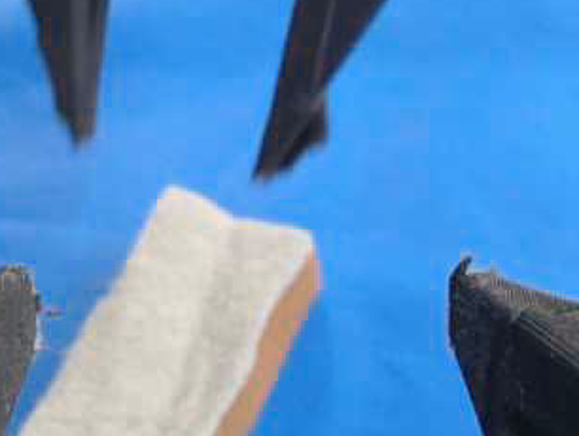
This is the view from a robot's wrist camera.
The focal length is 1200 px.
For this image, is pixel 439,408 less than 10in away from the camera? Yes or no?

no

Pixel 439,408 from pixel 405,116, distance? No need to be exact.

I'd say 5in.

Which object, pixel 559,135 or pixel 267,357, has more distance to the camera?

Farther: pixel 559,135

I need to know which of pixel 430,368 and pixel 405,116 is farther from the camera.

Farther: pixel 405,116

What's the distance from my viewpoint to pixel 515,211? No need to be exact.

Roughly 16in.

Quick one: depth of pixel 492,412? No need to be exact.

6in.

